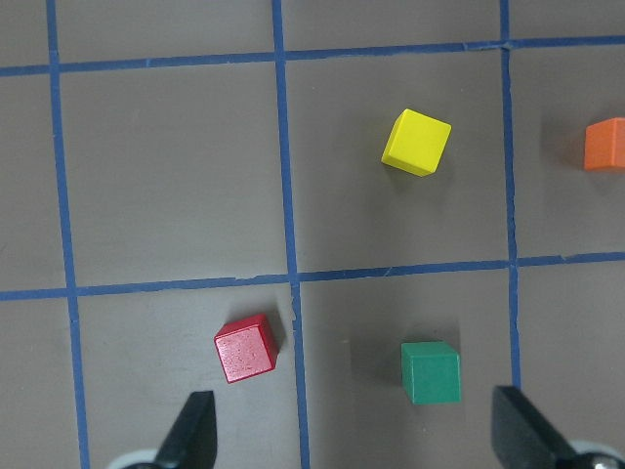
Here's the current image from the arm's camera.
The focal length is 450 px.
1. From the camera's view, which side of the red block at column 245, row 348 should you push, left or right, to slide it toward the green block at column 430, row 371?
left
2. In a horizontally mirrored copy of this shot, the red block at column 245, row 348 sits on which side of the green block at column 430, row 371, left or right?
right
